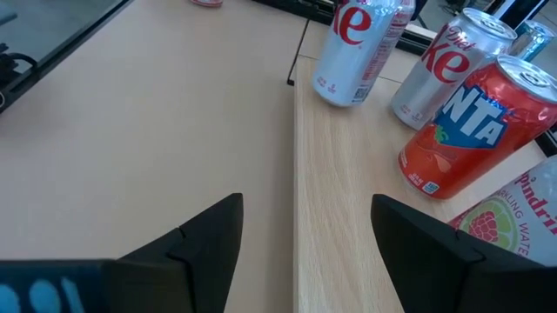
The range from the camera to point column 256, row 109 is 36 cm.
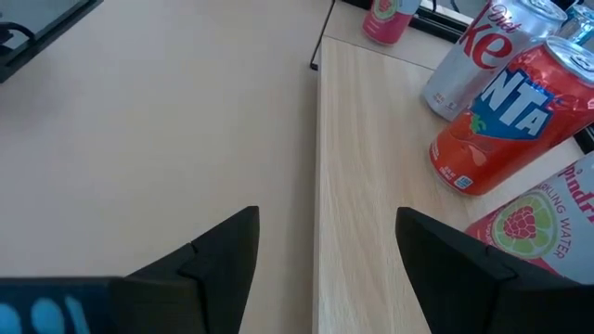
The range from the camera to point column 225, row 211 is 24 cm.
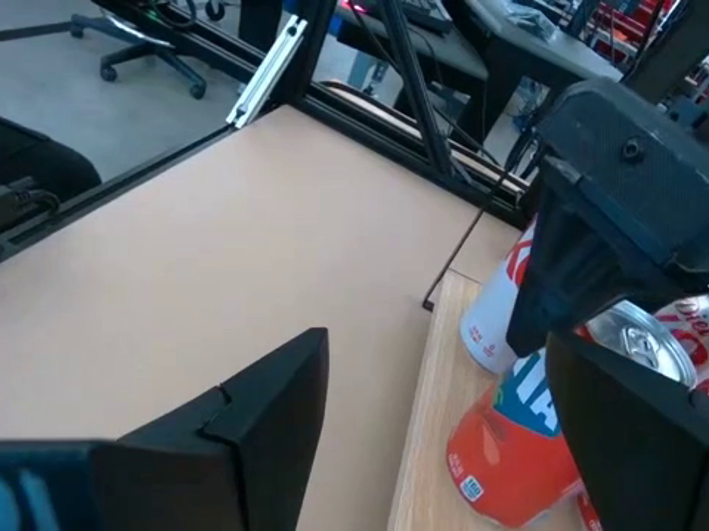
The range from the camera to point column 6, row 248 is 32 cm.
